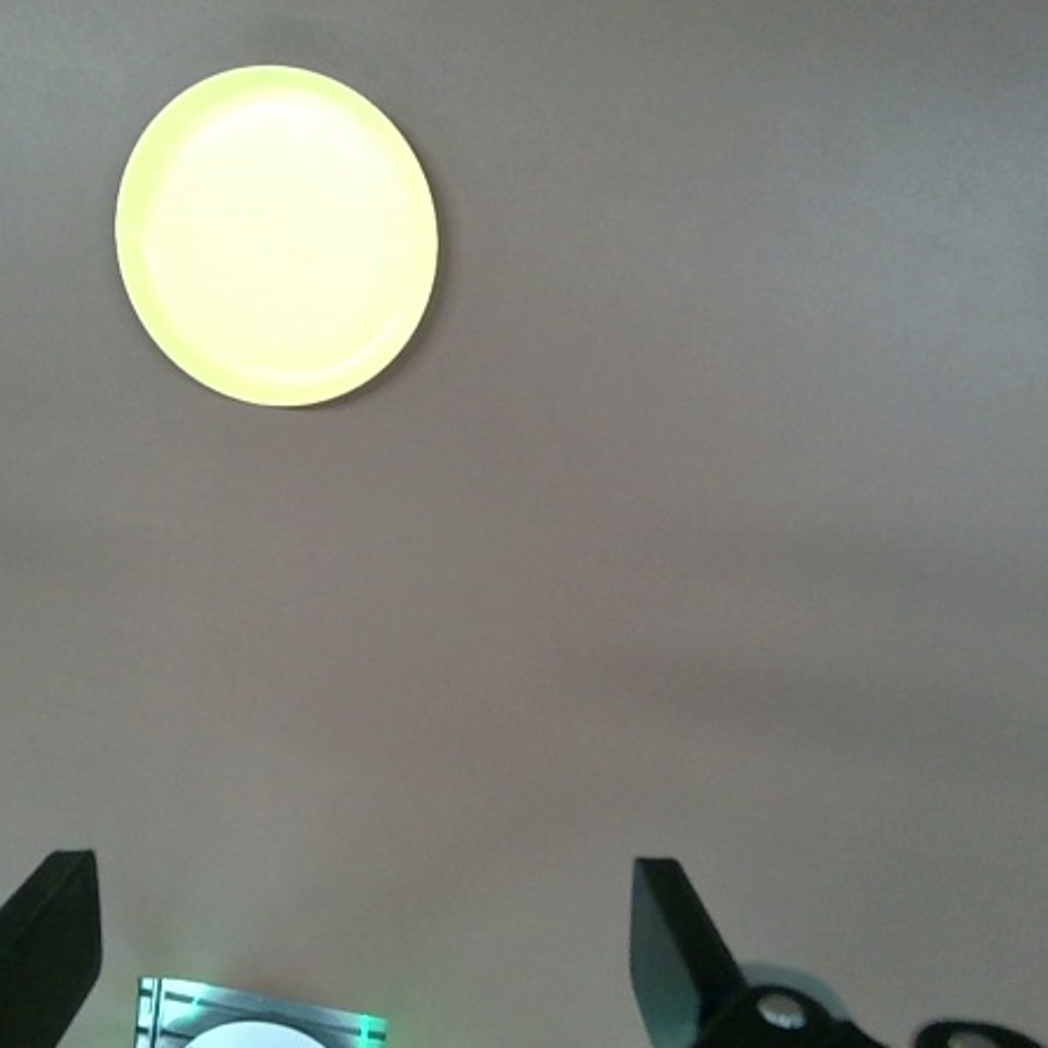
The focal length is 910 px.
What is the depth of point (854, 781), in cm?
61.8
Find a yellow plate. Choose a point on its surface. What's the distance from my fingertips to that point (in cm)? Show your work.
Where the fingertips would meet: pixel (375, 880), depth ≈ 16.4 cm
Yellow plate: pixel (275, 205), depth ≈ 52.1 cm
Ahead = object depth - fingertip depth = 52.1 - 16.4 = 35.7 cm
Right of the fingertips ≈ -8.1 cm
Down from the fingertips ≈ -25.9 cm
Distance = √(ahead² + right² + down²) = √(35.7² + (-8.1)² + (-25.9)²) = 44.8 cm
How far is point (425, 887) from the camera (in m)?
0.66
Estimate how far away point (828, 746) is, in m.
0.61
